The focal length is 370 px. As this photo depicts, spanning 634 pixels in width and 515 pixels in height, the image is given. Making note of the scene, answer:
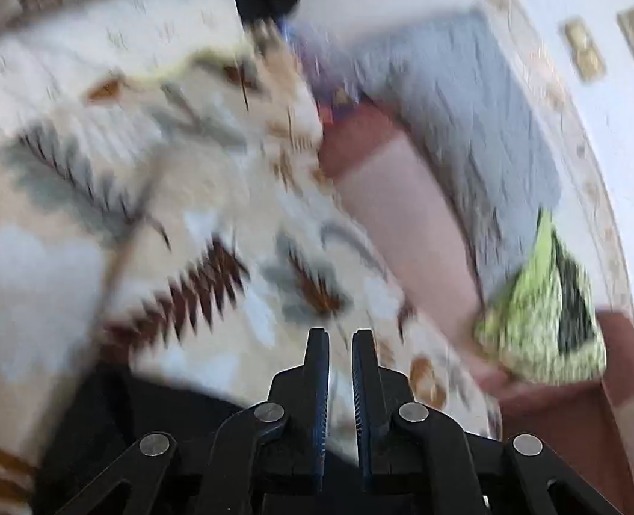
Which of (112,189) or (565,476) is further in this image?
(112,189)

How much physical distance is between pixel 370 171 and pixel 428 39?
0.944ft

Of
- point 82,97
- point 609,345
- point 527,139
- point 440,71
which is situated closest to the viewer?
point 82,97

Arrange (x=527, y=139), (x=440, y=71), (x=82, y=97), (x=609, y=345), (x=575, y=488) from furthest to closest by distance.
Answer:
1. (x=609, y=345)
2. (x=527, y=139)
3. (x=440, y=71)
4. (x=82, y=97)
5. (x=575, y=488)

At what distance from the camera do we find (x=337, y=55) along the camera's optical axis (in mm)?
648

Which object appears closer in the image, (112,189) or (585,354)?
(112,189)

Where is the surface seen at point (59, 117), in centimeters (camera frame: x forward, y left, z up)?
(20.6, 18.8, 9.9)

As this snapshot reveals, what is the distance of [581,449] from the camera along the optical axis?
28.06 inches

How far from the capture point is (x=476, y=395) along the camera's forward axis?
2.648 ft

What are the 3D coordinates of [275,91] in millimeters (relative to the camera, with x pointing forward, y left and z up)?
(559, 70, 268)

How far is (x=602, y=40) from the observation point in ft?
2.13

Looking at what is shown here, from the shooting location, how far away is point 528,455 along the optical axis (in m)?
0.06

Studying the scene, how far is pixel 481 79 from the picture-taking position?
0.65 m

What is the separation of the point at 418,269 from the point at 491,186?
9.00 inches

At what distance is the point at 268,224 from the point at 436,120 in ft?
1.35

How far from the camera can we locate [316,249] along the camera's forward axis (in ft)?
1.56

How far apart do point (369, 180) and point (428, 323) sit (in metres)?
0.33

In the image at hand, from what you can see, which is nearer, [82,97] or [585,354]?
[82,97]

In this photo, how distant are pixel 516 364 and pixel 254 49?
89.1cm

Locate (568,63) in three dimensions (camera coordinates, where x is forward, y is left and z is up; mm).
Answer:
(715, -659, 517)

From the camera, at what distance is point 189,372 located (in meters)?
0.23

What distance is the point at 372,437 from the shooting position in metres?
0.07

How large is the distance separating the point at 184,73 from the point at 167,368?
0.34 m
